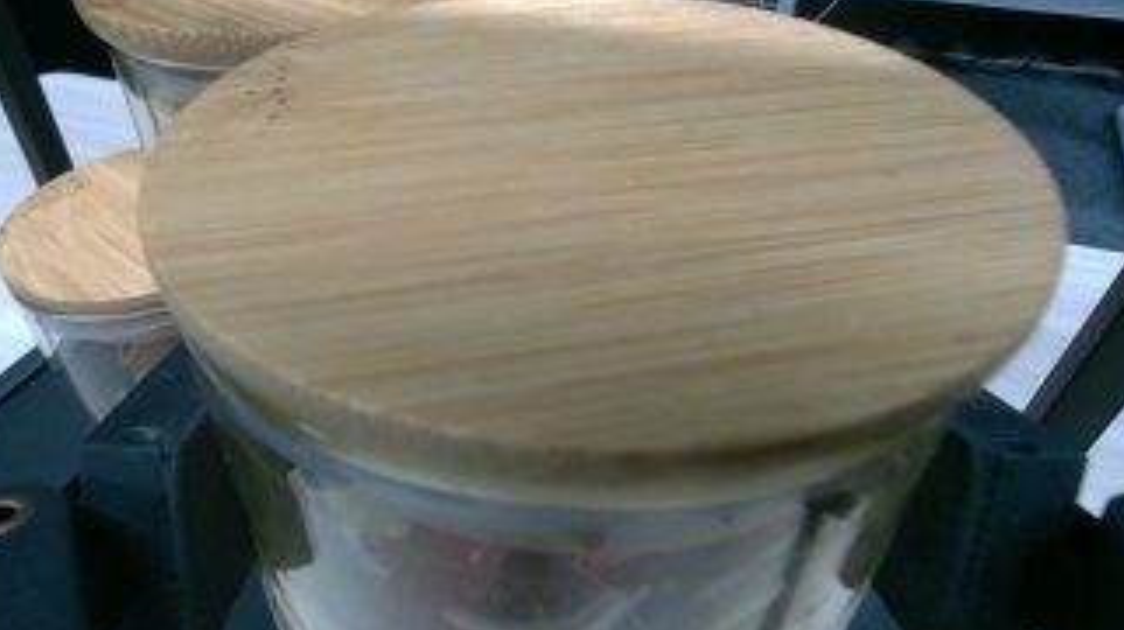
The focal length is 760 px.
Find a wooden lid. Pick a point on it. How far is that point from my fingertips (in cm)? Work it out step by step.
Where the fingertips would meet: at (531, 348), depth ≈ 11.2 cm
Wooden lid: at (583, 239), depth ≈ 5.3 cm
Ahead = object depth - fingertip depth = 5.3 - 11.2 = -5.9 cm
Right of the fingertips ≈ -0.1 cm
Down from the fingertips ≈ -1.1 cm
Distance = √(ahead² + right² + down²) = √((-5.9)² + (-0.1)² + (-1.1)²) = 6.0 cm
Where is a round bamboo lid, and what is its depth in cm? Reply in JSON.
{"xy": [68, 250], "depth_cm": 17.1}
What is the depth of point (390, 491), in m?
0.05
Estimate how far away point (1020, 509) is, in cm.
6.5
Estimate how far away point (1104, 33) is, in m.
1.74
